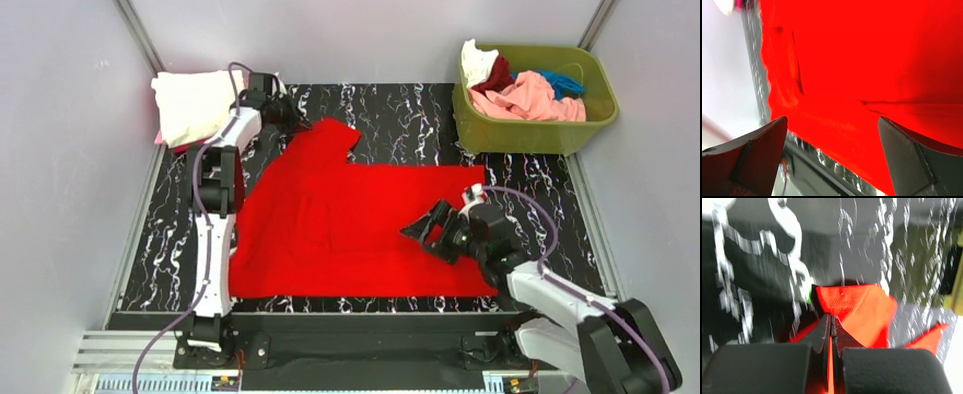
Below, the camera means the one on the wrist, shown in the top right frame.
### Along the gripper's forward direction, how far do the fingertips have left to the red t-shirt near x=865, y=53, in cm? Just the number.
8.2

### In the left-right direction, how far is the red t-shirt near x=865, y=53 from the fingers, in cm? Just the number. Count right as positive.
3.8

